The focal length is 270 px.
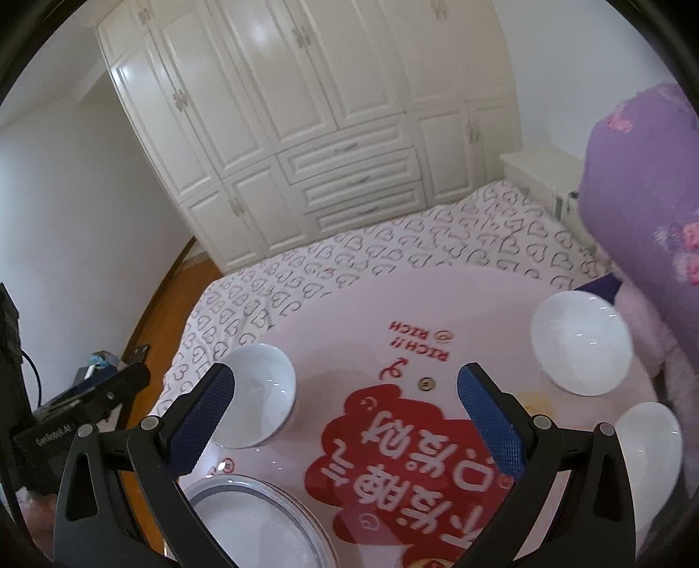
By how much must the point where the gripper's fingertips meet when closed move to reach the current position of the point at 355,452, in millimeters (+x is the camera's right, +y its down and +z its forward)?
(11, 126, 103)

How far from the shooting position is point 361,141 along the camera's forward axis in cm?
139.3

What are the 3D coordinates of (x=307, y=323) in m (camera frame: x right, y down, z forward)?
(-0.053, 0.050, 0.385)

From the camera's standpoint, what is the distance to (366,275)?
1069 mm

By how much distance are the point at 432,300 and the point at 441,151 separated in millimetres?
1464

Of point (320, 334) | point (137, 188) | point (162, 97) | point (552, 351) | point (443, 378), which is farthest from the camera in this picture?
point (137, 188)

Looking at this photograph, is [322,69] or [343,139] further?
[343,139]

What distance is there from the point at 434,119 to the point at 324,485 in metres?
1.700

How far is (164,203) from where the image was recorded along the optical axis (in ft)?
8.688

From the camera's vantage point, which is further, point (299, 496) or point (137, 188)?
point (137, 188)

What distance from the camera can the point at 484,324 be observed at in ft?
0.943

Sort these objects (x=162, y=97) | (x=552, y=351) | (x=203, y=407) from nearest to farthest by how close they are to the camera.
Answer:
(x=203, y=407) → (x=552, y=351) → (x=162, y=97)

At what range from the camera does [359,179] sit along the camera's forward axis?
5.069ft

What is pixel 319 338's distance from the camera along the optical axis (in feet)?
1.176

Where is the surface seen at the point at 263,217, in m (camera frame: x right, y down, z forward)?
(-0.531, -0.469, 1.681)

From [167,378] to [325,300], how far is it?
3.355 feet

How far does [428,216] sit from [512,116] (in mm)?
1027

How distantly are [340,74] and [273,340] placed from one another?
144.5 centimetres

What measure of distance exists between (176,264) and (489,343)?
10.721ft

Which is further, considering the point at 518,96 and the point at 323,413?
the point at 518,96

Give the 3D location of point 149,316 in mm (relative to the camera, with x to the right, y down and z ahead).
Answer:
(-1907, 269, 2135)

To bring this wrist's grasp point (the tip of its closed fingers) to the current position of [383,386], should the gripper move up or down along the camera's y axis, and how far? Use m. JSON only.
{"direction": "down", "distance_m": 0.069}

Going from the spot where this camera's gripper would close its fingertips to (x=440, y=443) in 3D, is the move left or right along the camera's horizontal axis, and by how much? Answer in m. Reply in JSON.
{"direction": "right", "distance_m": 0.090}

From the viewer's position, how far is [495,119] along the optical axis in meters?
1.253

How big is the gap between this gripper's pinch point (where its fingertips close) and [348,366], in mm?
191

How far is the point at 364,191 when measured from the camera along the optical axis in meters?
1.596

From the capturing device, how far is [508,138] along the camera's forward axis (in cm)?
132.6
